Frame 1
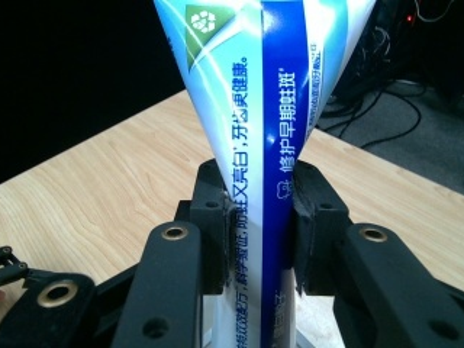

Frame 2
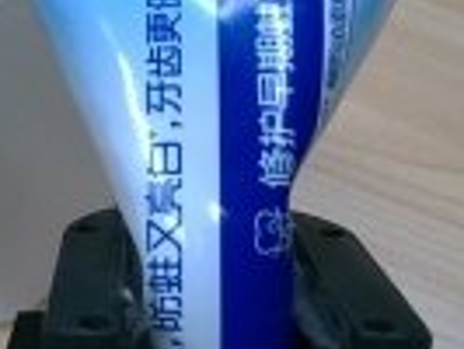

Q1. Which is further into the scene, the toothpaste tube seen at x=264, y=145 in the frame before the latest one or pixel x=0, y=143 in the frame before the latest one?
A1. pixel x=0, y=143 in the frame before the latest one

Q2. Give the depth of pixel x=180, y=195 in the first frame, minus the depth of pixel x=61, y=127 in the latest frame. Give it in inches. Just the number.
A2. 9.2

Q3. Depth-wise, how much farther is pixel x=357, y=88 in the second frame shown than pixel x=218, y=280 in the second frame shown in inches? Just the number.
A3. 7.3

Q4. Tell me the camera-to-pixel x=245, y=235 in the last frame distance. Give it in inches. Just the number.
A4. 3.1

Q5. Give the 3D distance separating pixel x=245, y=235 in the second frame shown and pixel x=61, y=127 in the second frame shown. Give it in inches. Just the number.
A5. 4.1

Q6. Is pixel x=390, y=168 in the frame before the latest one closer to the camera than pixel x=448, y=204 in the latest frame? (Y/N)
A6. N

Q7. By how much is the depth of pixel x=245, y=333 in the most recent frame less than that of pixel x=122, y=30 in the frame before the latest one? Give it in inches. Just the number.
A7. 24.5

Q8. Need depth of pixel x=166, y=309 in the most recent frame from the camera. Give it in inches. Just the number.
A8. 3.1

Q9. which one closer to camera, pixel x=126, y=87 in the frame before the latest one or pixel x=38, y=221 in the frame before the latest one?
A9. pixel x=38, y=221 in the frame before the latest one

